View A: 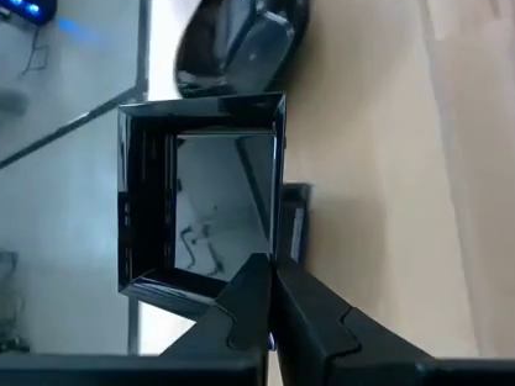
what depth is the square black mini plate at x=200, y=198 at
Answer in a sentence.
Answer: Its depth is about 5 inches.
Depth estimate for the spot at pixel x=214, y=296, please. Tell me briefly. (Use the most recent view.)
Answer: 4 inches, roughly.
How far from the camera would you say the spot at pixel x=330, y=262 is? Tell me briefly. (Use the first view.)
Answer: 7 inches.
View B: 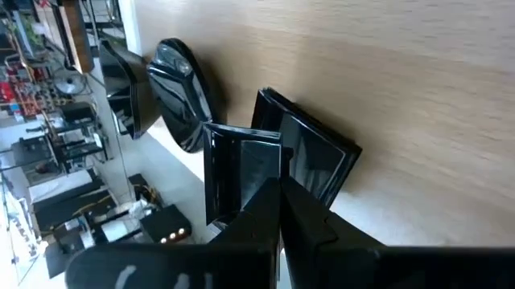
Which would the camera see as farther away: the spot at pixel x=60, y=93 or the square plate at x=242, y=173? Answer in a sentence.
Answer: The more distant is the spot at pixel x=60, y=93.
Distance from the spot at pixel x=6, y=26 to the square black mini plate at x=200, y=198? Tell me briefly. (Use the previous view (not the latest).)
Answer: Somewhere around 154 inches.
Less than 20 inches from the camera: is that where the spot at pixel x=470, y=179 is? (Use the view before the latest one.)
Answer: Yep.
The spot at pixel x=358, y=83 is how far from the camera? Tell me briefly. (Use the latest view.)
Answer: Roughly 5 inches from the viewpoint.
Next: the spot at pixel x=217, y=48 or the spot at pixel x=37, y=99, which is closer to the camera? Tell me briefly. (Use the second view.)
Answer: Closer: the spot at pixel x=217, y=48
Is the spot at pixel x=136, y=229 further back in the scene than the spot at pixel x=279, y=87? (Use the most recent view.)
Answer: Yep.
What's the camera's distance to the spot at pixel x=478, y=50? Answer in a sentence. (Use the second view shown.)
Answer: That's 3 inches.
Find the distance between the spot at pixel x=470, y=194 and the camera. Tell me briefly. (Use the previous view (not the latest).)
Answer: About 12 inches from the camera.
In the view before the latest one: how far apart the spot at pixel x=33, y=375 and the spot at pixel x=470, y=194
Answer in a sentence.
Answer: They're about 12 inches apart.
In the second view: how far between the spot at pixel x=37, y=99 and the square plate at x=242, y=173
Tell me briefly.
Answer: Roughly 198 inches in a straight line.
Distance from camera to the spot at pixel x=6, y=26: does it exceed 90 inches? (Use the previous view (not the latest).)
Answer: Yep.
